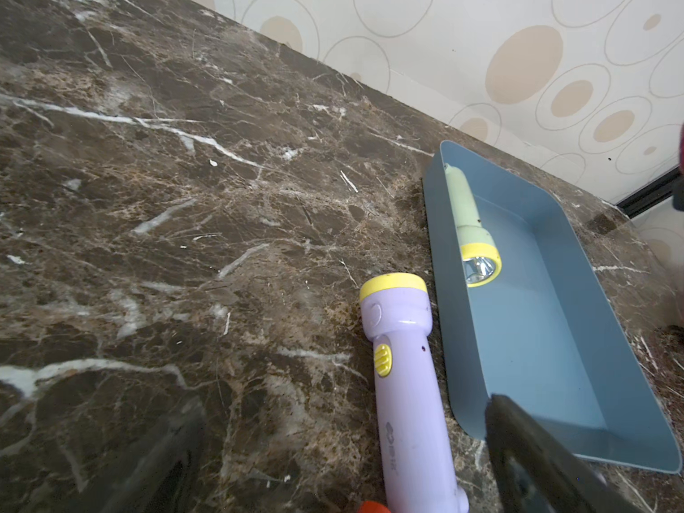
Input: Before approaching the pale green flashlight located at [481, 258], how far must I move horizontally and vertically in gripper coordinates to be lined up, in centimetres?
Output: The gripper should go 11.0 cm to the right and 3.2 cm down.
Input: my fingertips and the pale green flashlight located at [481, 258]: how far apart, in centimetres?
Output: Looks like 18.9 cm.
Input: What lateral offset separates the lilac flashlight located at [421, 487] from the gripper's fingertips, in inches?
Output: Should be 1.4 in to the right.
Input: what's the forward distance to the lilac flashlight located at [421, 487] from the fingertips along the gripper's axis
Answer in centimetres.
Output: About 1.6 cm, forward only.
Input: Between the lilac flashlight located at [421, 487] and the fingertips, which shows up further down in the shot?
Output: In the shot, the lilac flashlight located at [421, 487] appears further down.
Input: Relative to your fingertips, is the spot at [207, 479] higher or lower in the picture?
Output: In the picture, the spot at [207, 479] appears lower than the fingertips.
